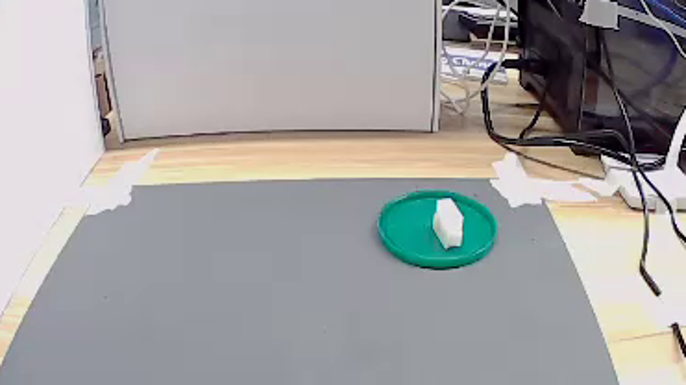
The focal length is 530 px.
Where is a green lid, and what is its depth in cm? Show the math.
Location: (407, 221)
Edges: (379, 229), (496, 229)
Size in pixels = 496 - 379 = 117 px
Physical size ~ 8.6 cm
Distance from the camera = focal length * physical size / size in pixels = 530 * 8.6 / 117 = 39.0 cm
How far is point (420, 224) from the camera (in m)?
0.38
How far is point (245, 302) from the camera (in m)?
0.32
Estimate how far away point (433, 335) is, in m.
0.29
